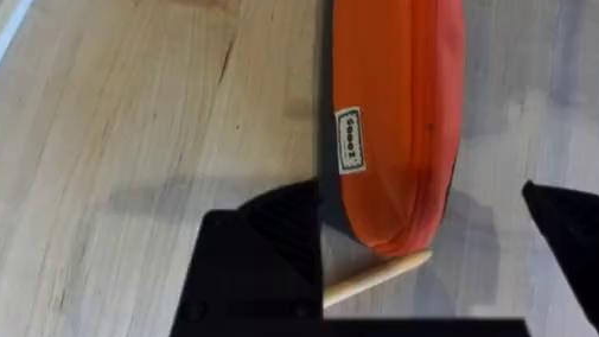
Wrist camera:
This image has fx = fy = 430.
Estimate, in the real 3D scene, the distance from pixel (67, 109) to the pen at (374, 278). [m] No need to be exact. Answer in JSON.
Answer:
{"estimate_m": 0.22}
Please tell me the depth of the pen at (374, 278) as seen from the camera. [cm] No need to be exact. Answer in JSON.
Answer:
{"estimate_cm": 27}
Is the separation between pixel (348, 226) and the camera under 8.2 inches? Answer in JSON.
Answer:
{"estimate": false}
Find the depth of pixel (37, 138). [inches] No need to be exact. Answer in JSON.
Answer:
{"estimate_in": 11}
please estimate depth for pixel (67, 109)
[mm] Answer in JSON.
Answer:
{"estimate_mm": 282}
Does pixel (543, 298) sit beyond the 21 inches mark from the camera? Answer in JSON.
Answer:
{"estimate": false}
